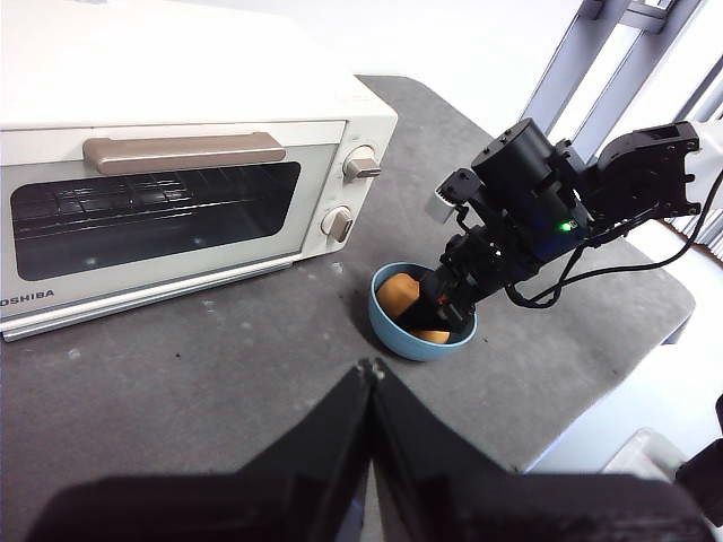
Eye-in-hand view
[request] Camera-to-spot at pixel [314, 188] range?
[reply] 19.4 inches
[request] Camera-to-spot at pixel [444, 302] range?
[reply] 20.0 inches
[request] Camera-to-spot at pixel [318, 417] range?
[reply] 3.8 inches
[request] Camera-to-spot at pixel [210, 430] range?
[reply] 16.2 inches
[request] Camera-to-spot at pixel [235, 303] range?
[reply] 20.4 inches
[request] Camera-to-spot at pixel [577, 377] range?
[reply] 24.6 inches
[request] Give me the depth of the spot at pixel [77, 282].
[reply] 15.7 inches
